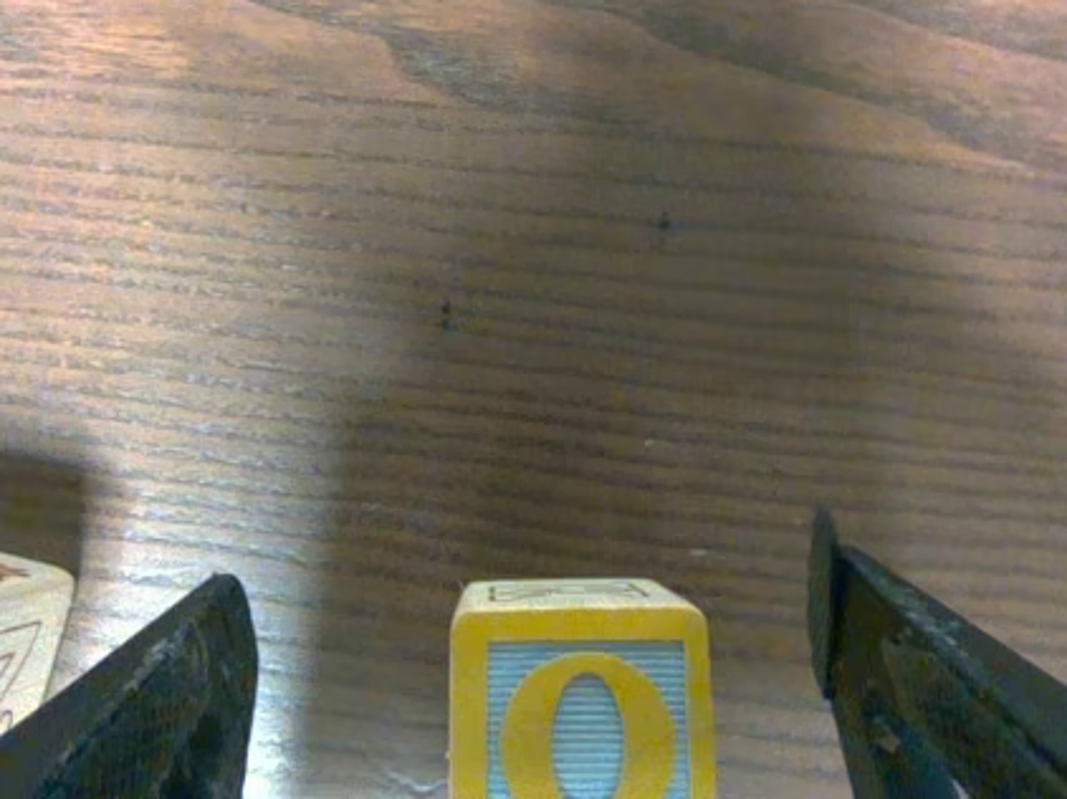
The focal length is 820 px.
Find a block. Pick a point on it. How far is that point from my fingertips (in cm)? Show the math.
Where the fingertips would meet: at (513, 641), depth ≈ 9.5 cm
Block: at (582, 699), depth ≈ 9.0 cm
Ahead = object depth - fingertip depth = 9.0 - 9.5 = -0.5 cm
Right of the fingertips ≈ 0.8 cm
Down from the fingertips ≈ 0.5 cm
Distance = sqrt(ahead^2 + right^2 + down^2) = sqrt((-0.5)^2 + 0.8^2 + 0.5^2) = 1.1 cm
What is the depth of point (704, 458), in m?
0.127
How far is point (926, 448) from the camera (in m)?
0.128
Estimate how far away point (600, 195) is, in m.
0.135
